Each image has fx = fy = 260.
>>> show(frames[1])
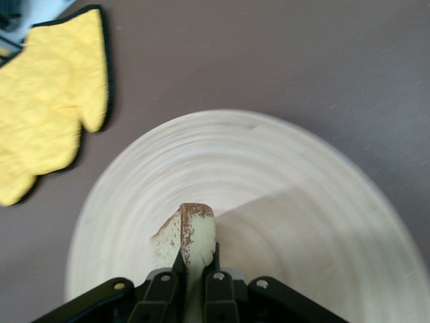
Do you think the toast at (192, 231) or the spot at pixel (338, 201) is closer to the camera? The toast at (192, 231) is nearer.
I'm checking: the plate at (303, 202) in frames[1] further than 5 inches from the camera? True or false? true
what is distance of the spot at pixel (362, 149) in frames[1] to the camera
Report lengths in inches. I'd say 8.4 inches.
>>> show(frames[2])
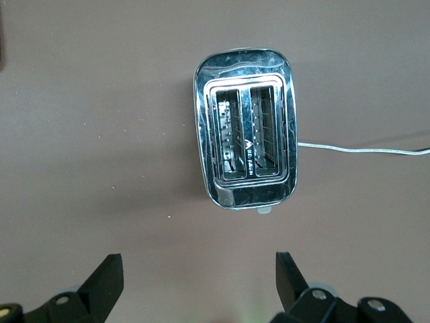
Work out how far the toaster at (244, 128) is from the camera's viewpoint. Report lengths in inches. I'd say 16.0 inches.
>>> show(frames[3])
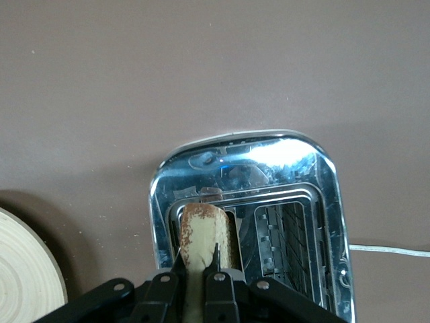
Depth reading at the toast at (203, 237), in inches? Roughly 5.5 inches.
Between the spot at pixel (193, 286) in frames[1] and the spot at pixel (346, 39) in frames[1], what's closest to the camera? The spot at pixel (193, 286) in frames[1], it seems.
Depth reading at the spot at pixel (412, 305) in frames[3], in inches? Estimated at 15.1 inches.
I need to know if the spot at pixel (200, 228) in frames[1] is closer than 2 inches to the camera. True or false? false
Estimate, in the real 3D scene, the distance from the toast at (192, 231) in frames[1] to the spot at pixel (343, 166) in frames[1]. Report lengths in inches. Approximately 4.7 inches.
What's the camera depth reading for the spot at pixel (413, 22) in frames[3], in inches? About 13.9 inches.
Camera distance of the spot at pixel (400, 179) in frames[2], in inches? It's about 24.0 inches away.
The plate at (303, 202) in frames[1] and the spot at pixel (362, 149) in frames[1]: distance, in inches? I'd say 2.6 inches.
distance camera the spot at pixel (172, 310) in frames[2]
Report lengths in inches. Maybe 26.1 inches.
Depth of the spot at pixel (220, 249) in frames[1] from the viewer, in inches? It's roughly 9.6 inches from the lens.
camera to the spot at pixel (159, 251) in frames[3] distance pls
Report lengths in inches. Maybe 8.2 inches.
